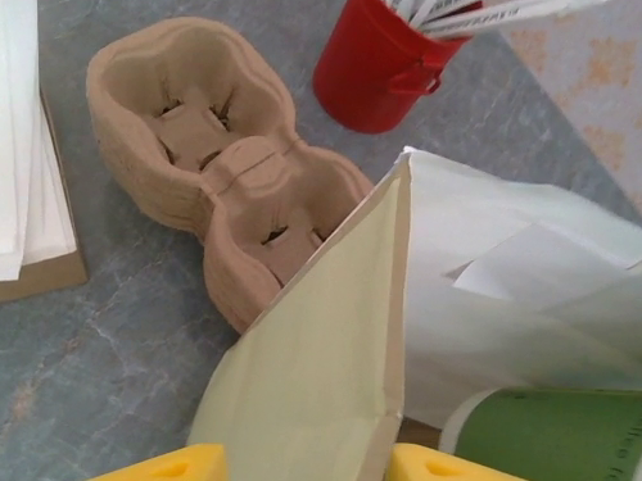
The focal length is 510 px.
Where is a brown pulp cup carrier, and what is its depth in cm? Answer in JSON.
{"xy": [193, 114], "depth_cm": 33.0}
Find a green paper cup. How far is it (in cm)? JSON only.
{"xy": [634, 452], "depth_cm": 13.6}
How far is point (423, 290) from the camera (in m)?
0.185
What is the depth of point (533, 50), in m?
0.580
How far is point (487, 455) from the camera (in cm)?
18.8
